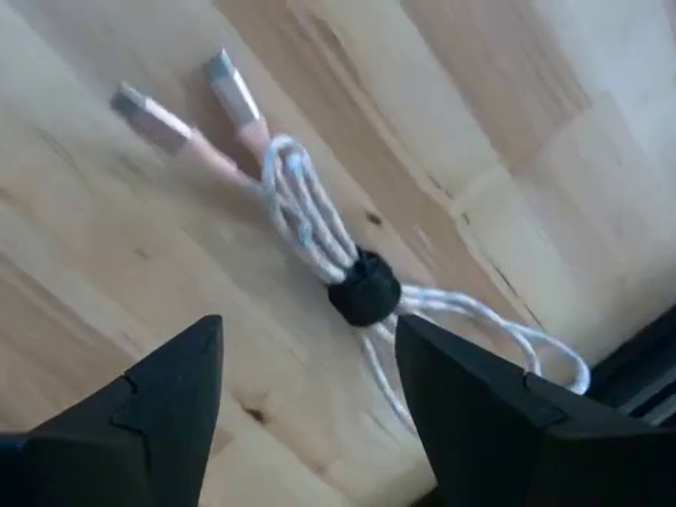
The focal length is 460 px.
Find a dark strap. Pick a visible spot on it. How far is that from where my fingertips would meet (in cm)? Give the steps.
Where the fingertips would meet: pixel (318, 331), depth ≈ 10.9 cm
Dark strap: pixel (366, 295), depth ≈ 15.0 cm
Ahead = object depth - fingertip depth = 15.0 - 10.9 = 4.1 cm
Right of the fingertips ≈ 2.0 cm
Down from the fingertips ≈ -0.5 cm
Distance = sqrt(ahead^2 + right^2 + down^2) = sqrt(4.1^2 + 2.0^2 + (-0.5)^2) = 4.6 cm
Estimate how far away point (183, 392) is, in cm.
7.3
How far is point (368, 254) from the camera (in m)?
0.156
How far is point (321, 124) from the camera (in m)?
0.150
